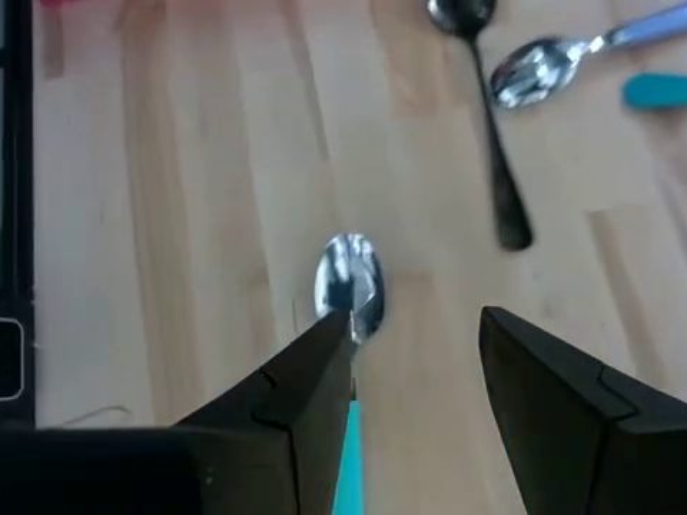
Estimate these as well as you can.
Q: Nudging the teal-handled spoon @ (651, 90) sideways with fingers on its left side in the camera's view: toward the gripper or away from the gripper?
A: away from the gripper
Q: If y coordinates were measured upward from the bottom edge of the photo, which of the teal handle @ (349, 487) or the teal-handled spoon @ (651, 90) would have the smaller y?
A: the teal handle
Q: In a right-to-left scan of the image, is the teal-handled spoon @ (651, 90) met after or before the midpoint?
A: before
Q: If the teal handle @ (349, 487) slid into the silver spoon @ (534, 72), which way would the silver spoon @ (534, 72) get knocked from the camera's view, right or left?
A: right
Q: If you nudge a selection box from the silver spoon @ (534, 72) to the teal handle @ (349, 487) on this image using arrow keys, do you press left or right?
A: left
